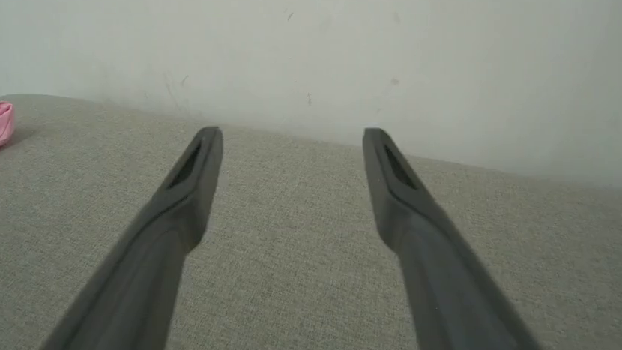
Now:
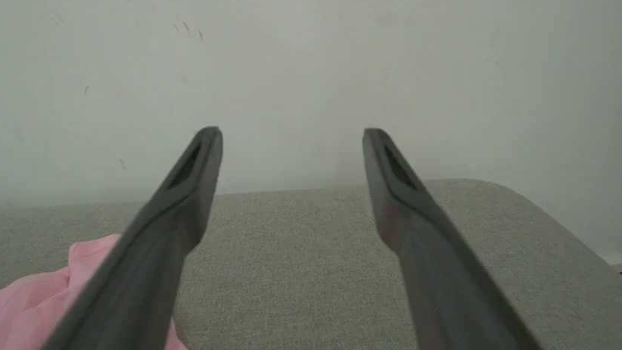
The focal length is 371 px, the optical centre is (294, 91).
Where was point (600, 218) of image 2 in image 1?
out of view
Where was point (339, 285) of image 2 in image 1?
[610, 328]
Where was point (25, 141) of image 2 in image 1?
[223, 58]
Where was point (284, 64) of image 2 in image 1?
[530, 20]
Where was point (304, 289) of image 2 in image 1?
[564, 320]
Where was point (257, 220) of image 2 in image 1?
[479, 206]
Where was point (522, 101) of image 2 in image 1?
out of view
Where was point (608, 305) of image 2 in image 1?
out of view
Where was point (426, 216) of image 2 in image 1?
on the gripper
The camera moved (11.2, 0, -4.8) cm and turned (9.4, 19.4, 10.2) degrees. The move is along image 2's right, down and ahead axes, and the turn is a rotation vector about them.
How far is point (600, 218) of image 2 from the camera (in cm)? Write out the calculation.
In image 1: out of view, so can't triangulate
Estimated depth: about 62.6 cm
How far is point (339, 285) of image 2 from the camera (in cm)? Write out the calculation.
In image 1: (610, 328)
Lens distortion: too large to triangulate
Estimated depth: about 31.5 cm
